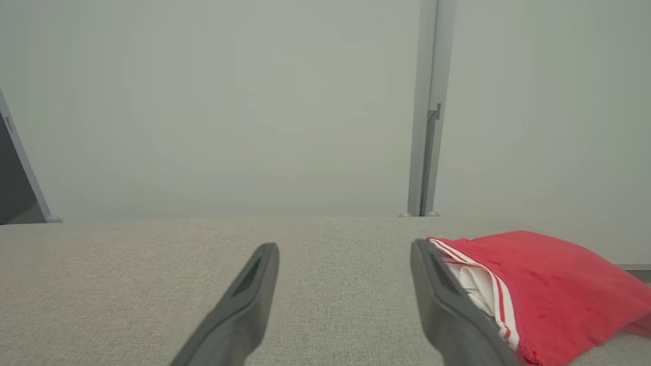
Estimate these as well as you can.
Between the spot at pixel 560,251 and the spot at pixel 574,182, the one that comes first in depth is the spot at pixel 560,251.
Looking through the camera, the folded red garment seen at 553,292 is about 27.8 centimeters away.
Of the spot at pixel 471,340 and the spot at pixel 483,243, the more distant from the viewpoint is the spot at pixel 483,243.
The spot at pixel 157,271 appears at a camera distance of 38.1 centimeters.
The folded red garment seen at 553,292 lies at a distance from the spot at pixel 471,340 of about 27.6 centimeters.
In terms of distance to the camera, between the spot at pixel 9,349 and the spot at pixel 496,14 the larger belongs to the spot at pixel 496,14.
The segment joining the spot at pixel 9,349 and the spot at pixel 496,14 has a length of 88.1 centimeters.
